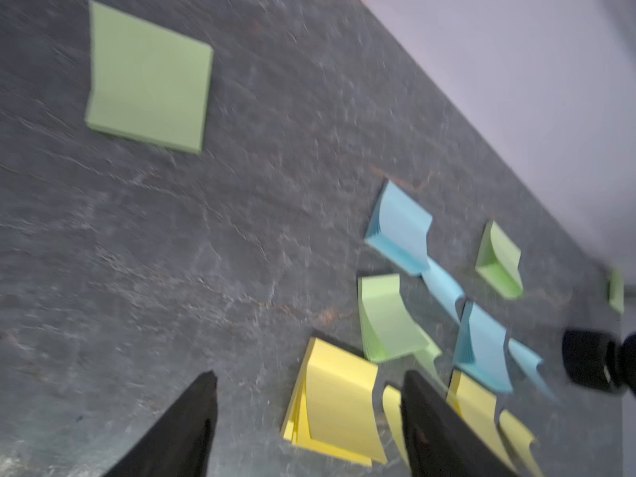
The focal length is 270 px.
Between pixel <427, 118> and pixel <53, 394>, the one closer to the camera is pixel <53, 394>.
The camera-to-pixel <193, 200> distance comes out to 21.6 centimeters.
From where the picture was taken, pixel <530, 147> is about 47.8 centimeters away.
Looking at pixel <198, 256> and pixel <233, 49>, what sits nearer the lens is pixel <198, 256>.
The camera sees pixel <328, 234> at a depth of 27.7 centimeters.
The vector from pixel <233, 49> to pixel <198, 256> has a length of 19.2 centimeters.
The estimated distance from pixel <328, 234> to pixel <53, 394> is 23.2 centimeters.
